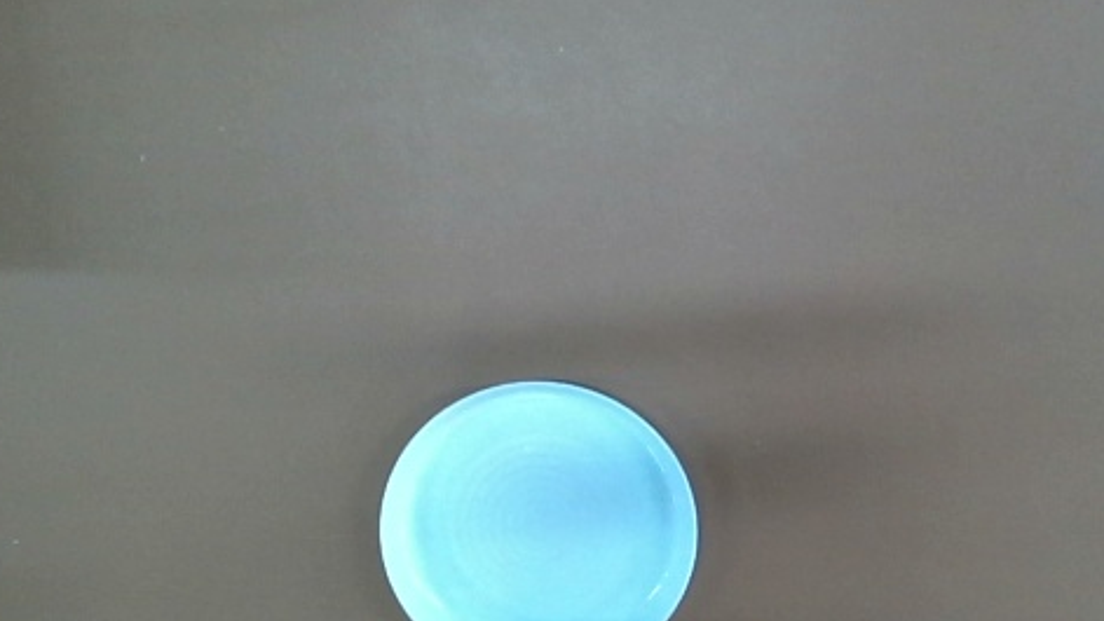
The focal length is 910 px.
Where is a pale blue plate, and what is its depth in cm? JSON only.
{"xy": [537, 519], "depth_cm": 54.3}
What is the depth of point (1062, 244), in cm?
52.2
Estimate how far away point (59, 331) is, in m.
0.518
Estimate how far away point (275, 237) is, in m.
0.512
